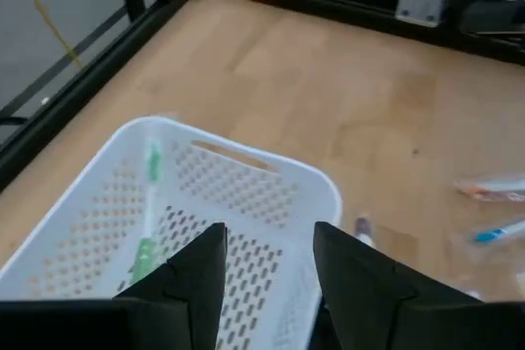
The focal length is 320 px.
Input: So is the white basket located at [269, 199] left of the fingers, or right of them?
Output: Right
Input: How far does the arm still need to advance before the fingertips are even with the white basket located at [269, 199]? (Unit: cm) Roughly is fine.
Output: 11 centimeters
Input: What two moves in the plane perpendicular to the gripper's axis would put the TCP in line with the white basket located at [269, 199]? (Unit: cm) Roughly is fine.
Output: 1 centimeter to the right; 4 centimeters down
